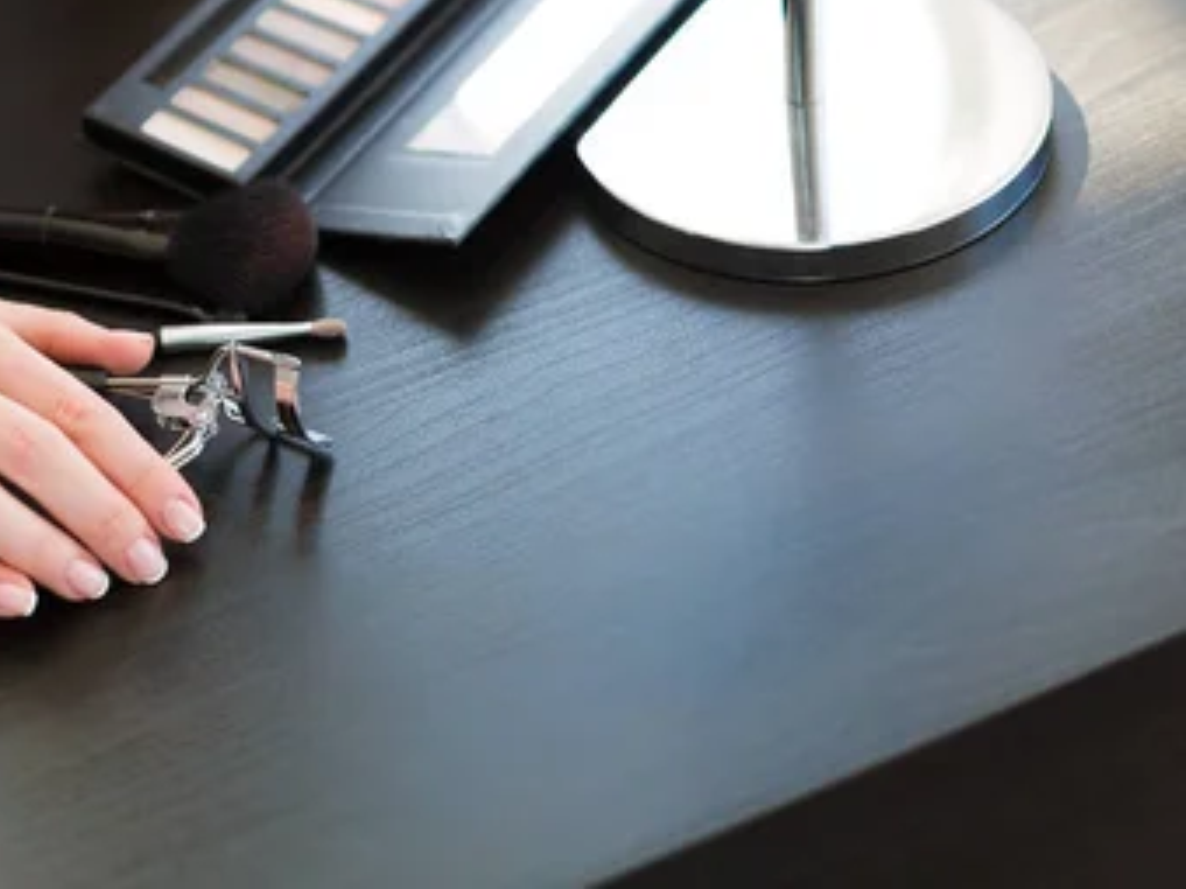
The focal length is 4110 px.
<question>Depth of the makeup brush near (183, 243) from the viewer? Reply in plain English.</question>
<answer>The camera is 128 cm from the makeup brush near (183, 243).</answer>
